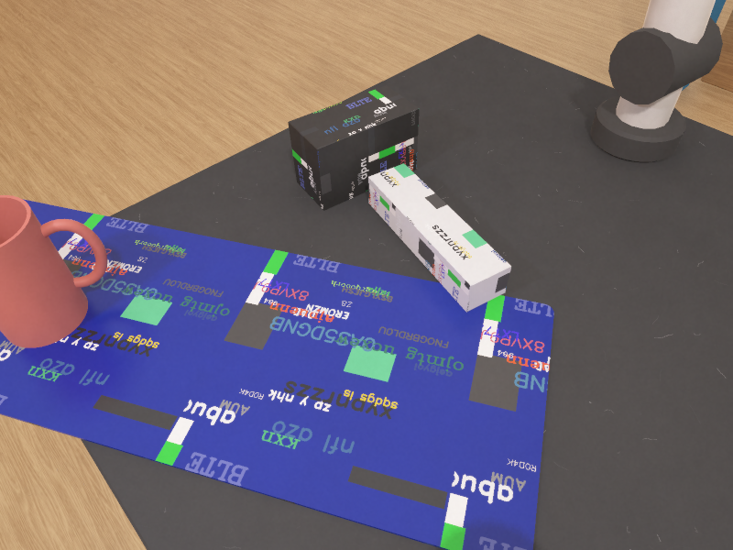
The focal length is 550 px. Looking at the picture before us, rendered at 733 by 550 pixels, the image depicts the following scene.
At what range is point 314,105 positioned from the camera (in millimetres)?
1992

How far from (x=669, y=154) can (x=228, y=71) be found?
1.895m

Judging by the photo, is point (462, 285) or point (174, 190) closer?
point (462, 285)

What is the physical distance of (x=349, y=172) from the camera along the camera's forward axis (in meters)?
0.596

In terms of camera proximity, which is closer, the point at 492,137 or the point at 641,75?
the point at 641,75

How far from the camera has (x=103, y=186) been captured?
1708 mm

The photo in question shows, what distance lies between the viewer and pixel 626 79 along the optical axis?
0.610 metres

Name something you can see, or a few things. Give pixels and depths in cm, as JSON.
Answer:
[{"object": "box", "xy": [439, 237], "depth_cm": 51.9}, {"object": "mug", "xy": [40, 277], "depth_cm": 45.4}]

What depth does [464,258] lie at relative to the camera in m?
0.500

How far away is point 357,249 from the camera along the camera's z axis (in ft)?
1.865

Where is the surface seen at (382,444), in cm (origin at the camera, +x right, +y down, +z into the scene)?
(1.2, 13.0, 42.3)

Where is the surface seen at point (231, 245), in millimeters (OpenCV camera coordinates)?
(-141, -31, 574)

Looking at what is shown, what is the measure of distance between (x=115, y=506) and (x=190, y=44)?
6.400 ft

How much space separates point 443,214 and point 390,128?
11.9 cm

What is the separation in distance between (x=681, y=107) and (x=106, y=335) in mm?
2053

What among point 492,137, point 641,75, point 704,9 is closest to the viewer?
point 704,9

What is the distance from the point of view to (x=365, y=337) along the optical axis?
19.31 inches

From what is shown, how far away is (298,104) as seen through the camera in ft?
6.558
